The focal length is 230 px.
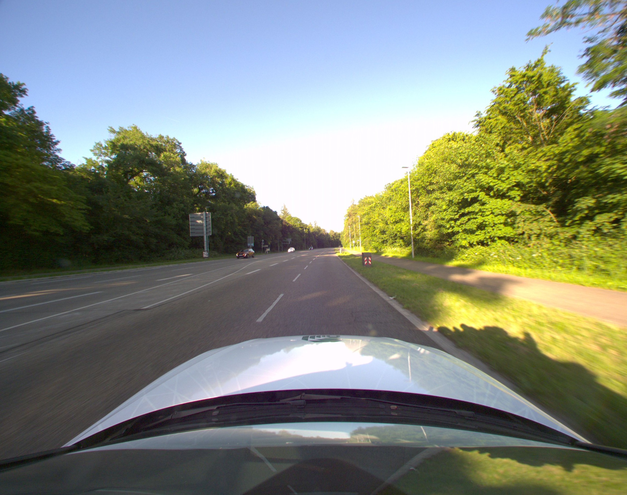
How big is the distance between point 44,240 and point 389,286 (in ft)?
82.9

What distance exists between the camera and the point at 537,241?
10.9 meters

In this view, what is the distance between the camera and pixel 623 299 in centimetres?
541

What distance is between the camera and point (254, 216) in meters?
62.8

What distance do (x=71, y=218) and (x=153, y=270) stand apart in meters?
6.58

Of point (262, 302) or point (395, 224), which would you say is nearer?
point (262, 302)

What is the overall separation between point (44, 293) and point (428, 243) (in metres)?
22.8

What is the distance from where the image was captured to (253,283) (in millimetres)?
10341

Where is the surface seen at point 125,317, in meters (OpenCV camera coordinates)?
(-4.44, 1.63, 5.40)

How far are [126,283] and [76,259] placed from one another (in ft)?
51.4

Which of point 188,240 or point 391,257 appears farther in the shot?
point 188,240

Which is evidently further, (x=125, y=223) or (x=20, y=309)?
(x=125, y=223)

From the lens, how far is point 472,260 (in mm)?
13863

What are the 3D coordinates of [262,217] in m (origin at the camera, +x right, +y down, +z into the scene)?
(-17.50, -8.81, 74.04)

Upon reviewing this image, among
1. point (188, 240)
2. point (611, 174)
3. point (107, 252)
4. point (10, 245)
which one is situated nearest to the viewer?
point (611, 174)

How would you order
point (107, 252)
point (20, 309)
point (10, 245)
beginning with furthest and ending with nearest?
point (107, 252)
point (10, 245)
point (20, 309)

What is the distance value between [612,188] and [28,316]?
18.6m

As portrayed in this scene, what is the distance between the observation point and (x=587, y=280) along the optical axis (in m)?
7.04

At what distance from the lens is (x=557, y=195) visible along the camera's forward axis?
44.3 ft

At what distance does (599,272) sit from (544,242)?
3.23 m

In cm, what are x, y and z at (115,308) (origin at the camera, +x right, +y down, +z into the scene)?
(-537, 163, 623)

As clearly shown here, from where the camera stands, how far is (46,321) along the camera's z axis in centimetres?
515

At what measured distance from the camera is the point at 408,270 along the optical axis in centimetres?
1283
